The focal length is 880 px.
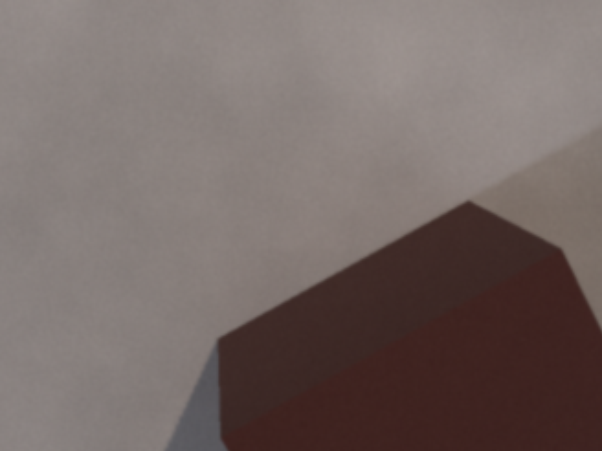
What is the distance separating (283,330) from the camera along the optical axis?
0.635ft

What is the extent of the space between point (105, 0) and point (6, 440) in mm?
107

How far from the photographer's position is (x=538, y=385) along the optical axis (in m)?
0.162

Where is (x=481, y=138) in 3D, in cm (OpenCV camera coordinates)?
(4.4, -2.1, 21.1)

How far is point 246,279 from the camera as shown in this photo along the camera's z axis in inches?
8.33

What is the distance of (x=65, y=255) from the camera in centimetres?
20.6

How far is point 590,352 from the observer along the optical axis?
0.161 meters

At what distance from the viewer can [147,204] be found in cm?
20.6

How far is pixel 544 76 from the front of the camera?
21.0cm

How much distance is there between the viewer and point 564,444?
0.164 m

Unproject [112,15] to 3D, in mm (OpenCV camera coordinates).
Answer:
(-43, -48, 197)
